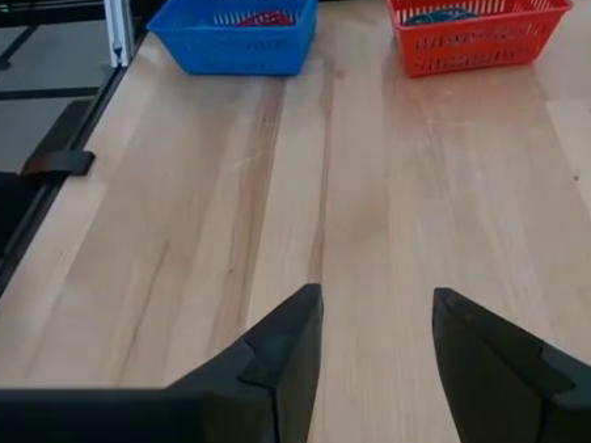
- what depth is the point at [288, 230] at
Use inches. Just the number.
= 12.4
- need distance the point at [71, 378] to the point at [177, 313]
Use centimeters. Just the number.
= 7.1
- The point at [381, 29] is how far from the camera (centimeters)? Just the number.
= 46.3
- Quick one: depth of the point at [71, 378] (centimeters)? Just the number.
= 27.4
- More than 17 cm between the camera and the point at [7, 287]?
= yep
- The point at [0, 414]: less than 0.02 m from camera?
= nope
